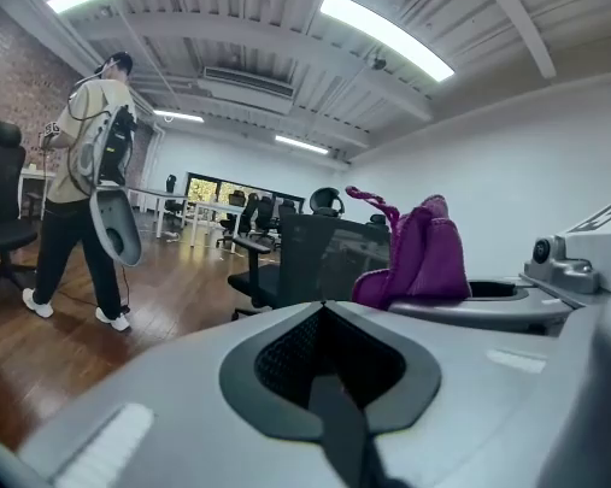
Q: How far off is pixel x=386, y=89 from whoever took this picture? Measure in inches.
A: Approximately 62.3 in
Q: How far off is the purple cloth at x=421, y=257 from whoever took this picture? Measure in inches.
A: Approximately 3.9 in
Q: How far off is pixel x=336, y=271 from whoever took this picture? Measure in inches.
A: Approximately 23.6 in
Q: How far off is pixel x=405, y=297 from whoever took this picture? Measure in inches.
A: Approximately 3.8 in
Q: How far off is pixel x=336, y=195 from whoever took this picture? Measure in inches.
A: Approximately 42.0 in
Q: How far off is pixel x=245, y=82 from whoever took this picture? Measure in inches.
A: Approximately 77.4 in
